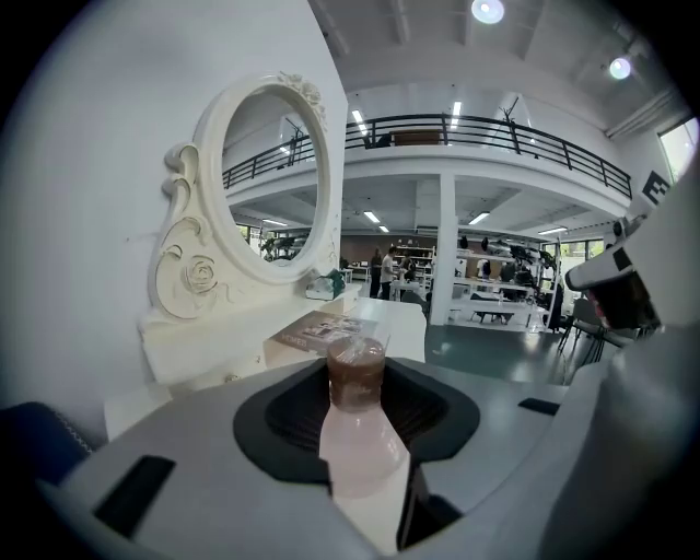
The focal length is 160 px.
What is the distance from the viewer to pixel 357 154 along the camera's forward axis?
2335 mm

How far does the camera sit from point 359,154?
232.1 centimetres

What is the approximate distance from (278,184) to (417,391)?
3.734 meters

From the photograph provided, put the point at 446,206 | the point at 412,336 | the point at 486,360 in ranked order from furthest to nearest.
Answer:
the point at 446,206
the point at 486,360
the point at 412,336

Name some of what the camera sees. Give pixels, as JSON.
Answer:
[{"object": "small container", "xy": [359, 432]}]

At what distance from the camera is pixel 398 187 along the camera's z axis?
109.98 inches

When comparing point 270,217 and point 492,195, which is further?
point 270,217

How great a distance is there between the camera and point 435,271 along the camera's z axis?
2233mm

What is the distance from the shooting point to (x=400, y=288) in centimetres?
302.2

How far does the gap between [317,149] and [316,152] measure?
0.014 meters

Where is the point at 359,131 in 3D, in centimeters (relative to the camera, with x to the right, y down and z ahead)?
(14.8, -275.7, 249.0)

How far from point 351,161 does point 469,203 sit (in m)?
2.754

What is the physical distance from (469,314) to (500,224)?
297.5cm

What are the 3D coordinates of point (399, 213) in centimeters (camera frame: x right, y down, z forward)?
(132.2, -177.4, 424.5)

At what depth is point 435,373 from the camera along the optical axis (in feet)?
0.228

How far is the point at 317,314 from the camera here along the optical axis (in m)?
0.496

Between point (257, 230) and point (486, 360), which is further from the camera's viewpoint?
point (257, 230)

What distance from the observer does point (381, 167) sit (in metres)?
2.294
